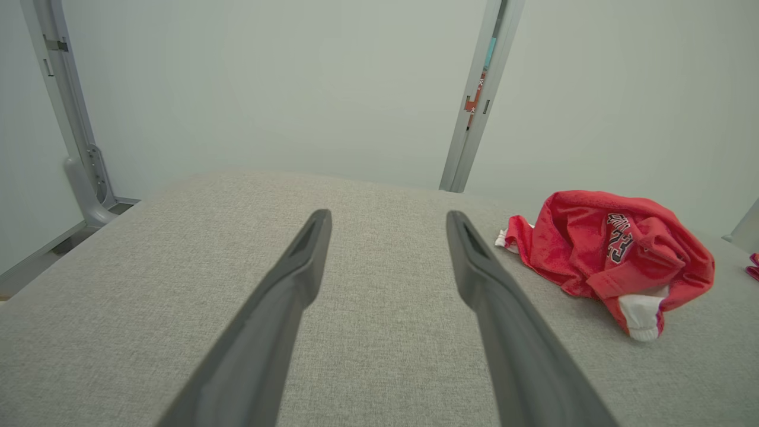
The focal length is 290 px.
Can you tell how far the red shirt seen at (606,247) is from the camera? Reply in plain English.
The range from the camera to the red shirt seen at (606,247) is 11 inches.
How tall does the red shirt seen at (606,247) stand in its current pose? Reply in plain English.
In this pose, the height of the red shirt seen at (606,247) is 4 inches.
